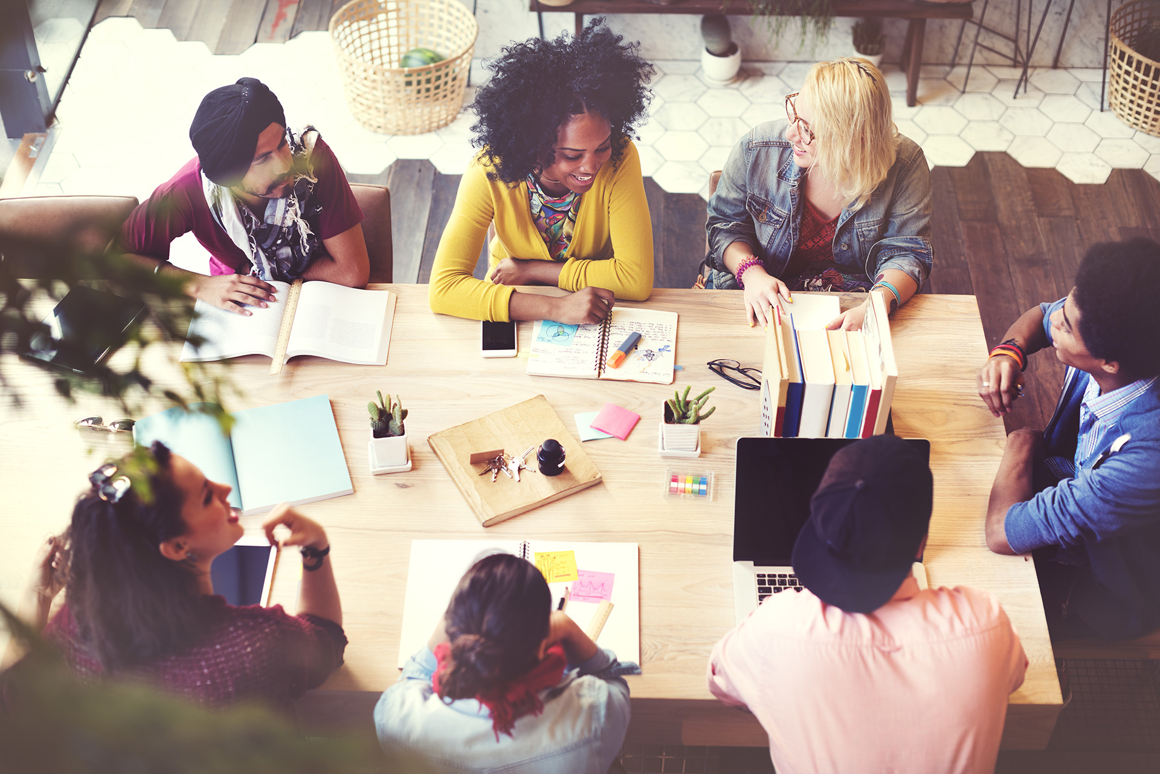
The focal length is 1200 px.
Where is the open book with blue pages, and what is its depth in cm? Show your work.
Position in the image: (259, 450)
Edges: (133, 432), (345, 464)
Size in pixels = √((345 − 133)² + (464 − 432)²) = 214 px
Real size ≈ 39.3 cm
Distance = focal length × real size ÷ size in pixels = 1200 × 39.3 ÷ 214 = 220.4 cm
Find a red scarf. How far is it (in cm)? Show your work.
Position in the image: (515, 689)
Edges: (435, 692), (559, 680)
Size in pixels = √((559 − 435)² + (692 − 680)²) = 125 px
Real size ≈ 18.1 cm
Distance = focal length × real size ÷ size in pixels = 1200 × 18.1 ÷ 125 = 173.8 cm
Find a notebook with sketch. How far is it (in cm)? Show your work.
Position in the image: (559, 572)
Edges: (408, 584), (638, 588)
Size in pixels = √((638 − 408)² + (588 − 584)²) = 230 px
Real size ≈ 39.4 cm
Distance = focal length × real size ÷ size in pixels = 1200 × 39.4 ÷ 230 = 205.6 cm
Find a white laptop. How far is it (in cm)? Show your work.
Position in the image: (777, 512)
Edges: (738, 621), (810, 440)
Size in pixels = √((810 − 738)² + (621 − 440)²) = 195 px
Real size ≈ 32.6 cm
Distance = focal length × real size ÷ size in pixels = 1200 × 32.6 ÷ 195 = 200.6 cm
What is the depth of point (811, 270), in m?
2.759
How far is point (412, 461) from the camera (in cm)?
221.2
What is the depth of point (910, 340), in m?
2.403
